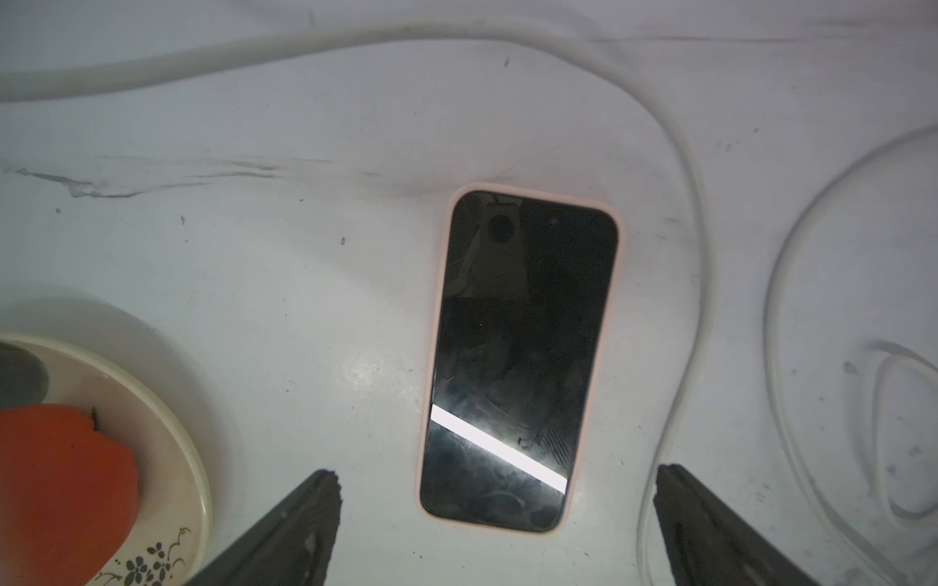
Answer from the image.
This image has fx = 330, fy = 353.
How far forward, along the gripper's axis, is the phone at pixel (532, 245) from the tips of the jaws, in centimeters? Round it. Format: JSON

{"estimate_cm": 7}

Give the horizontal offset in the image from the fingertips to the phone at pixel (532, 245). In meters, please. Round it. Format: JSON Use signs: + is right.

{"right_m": 0.02}

